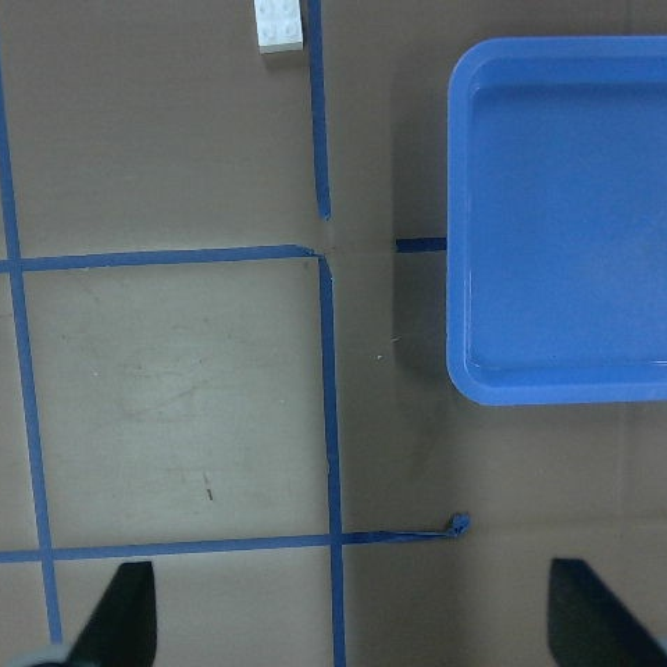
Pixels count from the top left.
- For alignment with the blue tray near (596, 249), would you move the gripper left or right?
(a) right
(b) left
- a
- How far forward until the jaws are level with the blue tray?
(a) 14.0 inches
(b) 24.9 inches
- a
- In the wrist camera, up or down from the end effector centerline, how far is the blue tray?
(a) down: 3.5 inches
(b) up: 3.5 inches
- b
